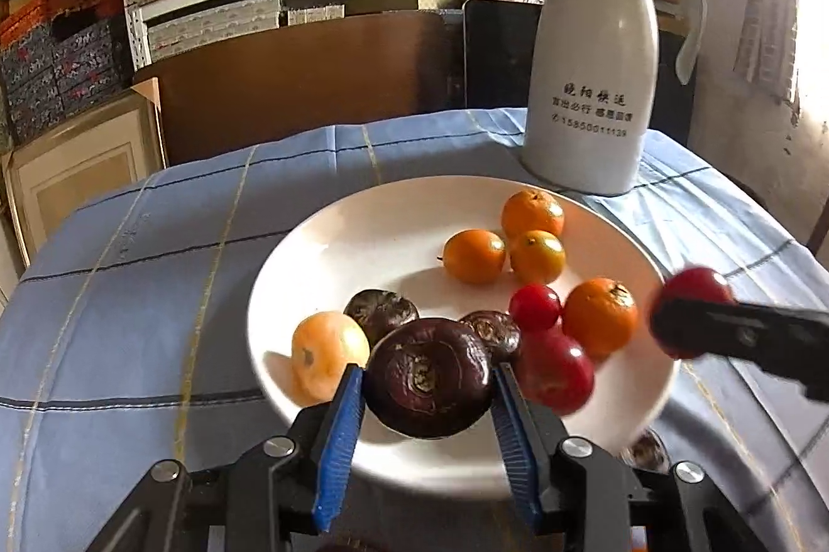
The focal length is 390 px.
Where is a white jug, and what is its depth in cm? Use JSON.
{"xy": [596, 74], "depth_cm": 30.0}
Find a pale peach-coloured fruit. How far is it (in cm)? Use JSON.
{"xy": [330, 357], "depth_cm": 16.9}
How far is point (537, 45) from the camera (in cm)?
33.6
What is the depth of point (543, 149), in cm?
38.0
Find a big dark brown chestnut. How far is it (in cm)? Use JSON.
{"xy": [429, 382], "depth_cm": 11.1}
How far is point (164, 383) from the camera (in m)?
0.20
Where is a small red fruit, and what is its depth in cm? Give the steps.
Location: (534, 308)
Edges: (508, 308), (561, 308)
Span in pixels = 561 - 508 = 53 px
Real span ~ 3.0 cm
Depth = focal length * real span / span in pixels = 390 * 3.0 / 53 = 22.1 cm
